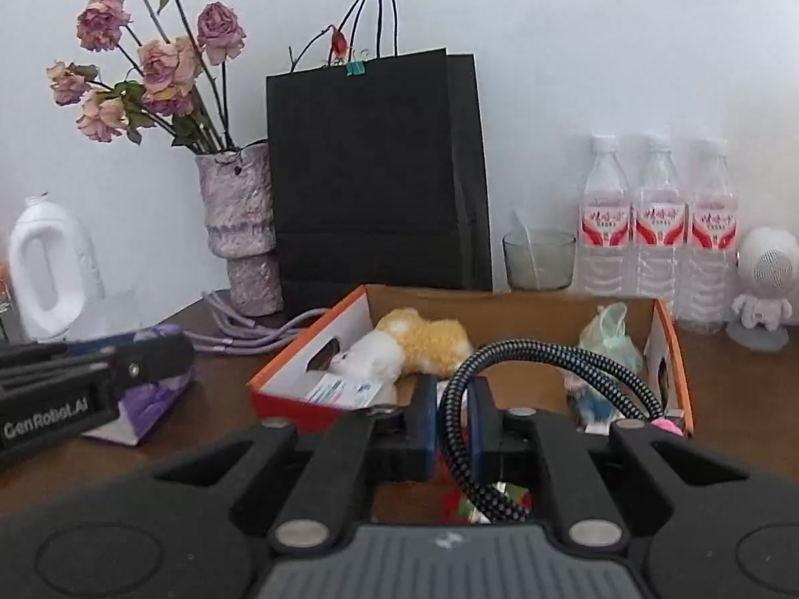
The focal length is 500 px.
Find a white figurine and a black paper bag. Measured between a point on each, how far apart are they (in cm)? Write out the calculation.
White figurine: at (768, 255), depth ≈ 45.9 cm
Black paper bag: at (376, 155), depth ≈ 53.1 cm
Difference in the image plane ≈ 43.5 cm
Depth difference = 53.1 - 45.9 = 7.2 cm
Total distance = √(difference in the image plane² + depth difference²) = √(43.5² + 7.2²) = 44.1 cm
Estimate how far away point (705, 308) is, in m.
0.520
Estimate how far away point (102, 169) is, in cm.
85.8
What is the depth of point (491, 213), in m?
0.623
